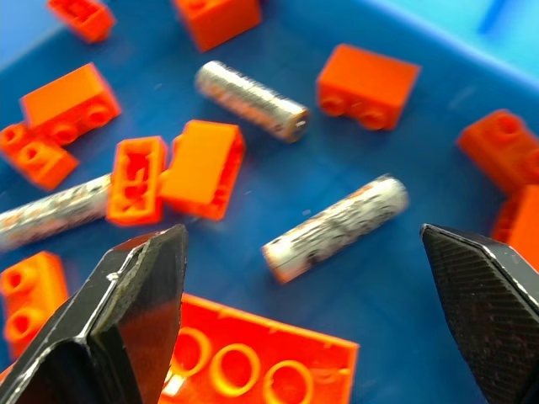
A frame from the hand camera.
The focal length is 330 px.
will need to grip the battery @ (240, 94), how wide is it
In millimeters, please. Around 15 mm across.
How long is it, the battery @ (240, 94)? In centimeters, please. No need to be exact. Probably 5 cm.
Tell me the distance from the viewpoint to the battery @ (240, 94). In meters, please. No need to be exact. 0.13 m from the camera.
